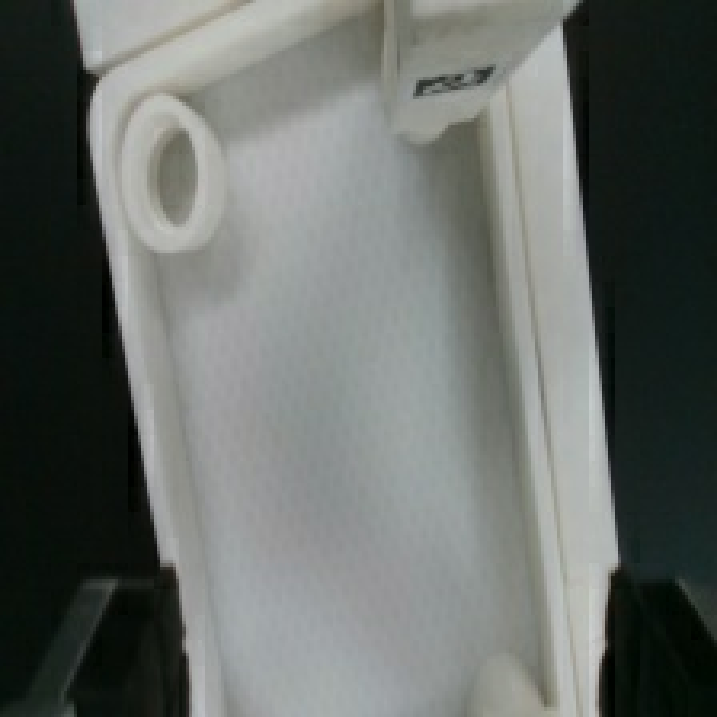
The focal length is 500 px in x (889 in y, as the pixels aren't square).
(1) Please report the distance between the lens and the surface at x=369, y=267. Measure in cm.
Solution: ~21.6cm.
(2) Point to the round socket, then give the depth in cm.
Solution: x=168, y=168, 21.4cm
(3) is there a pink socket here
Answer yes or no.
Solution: No.
